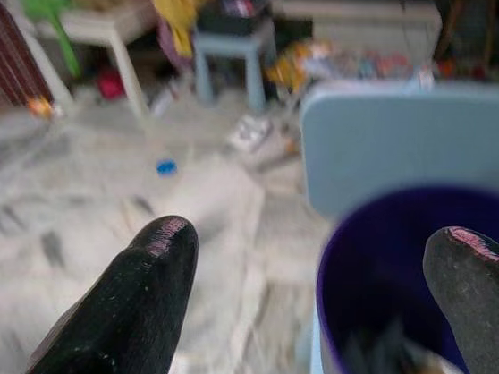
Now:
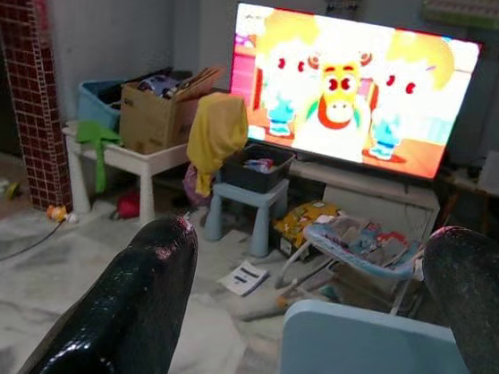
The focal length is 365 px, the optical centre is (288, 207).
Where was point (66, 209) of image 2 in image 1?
[49, 104]
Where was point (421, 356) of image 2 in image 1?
[442, 119]
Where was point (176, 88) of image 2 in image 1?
out of view
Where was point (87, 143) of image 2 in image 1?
[40, 21]
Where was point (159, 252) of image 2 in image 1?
on the gripper
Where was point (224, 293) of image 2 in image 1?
[233, 153]
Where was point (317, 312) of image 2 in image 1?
[332, 95]
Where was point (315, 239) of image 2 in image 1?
[313, 71]
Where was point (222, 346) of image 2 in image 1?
[243, 196]
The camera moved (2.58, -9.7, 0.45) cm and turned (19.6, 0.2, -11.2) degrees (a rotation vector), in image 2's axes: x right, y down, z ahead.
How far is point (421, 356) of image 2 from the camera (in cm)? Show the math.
In image 1: (442, 119)
Lens distortion: small
Without the rotation = (442, 119) rotated by (-19.6, -0.2, 11.2) degrees = (441, 276)
Shift in y = 276 − 356 = -80 px
Pixels from centre = 276 − 207 = 69 px
Depth = (focal length × move down − pixels from centre × move ahead) / shift = (365 × (-9.7) − 69 × 0.45) / (-80) = (-3540.5 − 31.05) / (-80) = -3571.55 / (-80) = 44.6 cm
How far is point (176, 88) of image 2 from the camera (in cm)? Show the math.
In image 1: out of view, so can't triangulate
Estimated depth ≈ 146.4 cm
